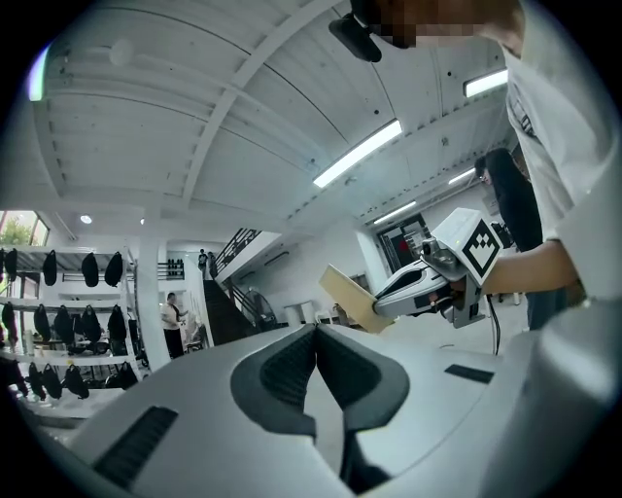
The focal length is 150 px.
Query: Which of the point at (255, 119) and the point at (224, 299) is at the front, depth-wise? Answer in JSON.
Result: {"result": "point at (255, 119)"}
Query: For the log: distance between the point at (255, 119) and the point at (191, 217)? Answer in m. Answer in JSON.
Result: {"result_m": 1.71}
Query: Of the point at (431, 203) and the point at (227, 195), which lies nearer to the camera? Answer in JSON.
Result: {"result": "point at (227, 195)"}
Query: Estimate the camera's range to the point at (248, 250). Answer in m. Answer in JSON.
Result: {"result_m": 4.22}
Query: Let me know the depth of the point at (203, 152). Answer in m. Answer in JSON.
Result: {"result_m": 1.15}
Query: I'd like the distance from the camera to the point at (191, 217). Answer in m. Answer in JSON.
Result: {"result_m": 1.89}
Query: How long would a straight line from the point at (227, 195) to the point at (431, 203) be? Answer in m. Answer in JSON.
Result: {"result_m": 6.06}
